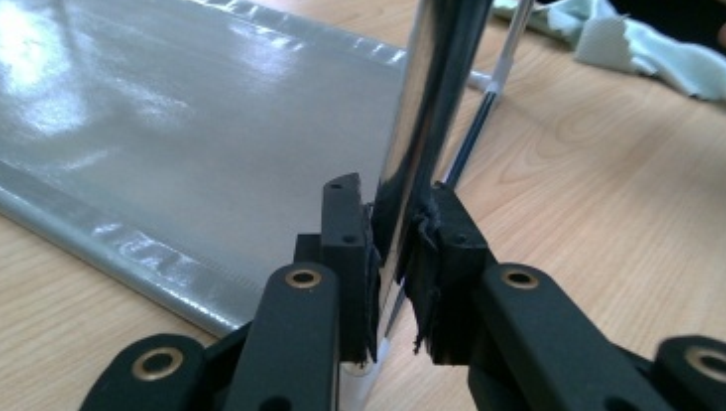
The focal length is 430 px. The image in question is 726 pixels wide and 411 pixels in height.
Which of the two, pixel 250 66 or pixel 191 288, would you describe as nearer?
pixel 191 288

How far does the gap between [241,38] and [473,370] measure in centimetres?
31.7

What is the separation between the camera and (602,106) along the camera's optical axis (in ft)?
1.132

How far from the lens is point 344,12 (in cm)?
40.3

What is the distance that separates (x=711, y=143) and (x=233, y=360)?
1.253 feet

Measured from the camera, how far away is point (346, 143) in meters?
0.251

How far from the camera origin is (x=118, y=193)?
0.194 metres

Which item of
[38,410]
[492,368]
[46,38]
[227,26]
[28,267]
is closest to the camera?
[492,368]

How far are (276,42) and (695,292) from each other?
1.006ft

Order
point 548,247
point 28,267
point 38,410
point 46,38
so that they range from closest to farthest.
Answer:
point 38,410
point 28,267
point 548,247
point 46,38

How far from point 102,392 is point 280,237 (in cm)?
14.0

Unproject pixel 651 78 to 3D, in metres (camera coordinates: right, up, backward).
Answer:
(0.263, 0.116, -0.406)

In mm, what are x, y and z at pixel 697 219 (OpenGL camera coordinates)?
(190, -8, -253)

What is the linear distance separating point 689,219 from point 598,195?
5.1 centimetres

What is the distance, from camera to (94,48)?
0.932 ft

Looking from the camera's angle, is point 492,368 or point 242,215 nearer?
point 492,368

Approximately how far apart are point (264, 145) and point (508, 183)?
13.9cm

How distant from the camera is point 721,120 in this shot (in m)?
0.360

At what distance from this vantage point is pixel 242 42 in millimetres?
325

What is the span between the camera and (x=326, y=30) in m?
0.365

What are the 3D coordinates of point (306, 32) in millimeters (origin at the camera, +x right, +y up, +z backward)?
(-48, 144, -356)

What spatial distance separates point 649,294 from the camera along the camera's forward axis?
20.3cm

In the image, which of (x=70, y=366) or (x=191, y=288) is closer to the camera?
(x=70, y=366)
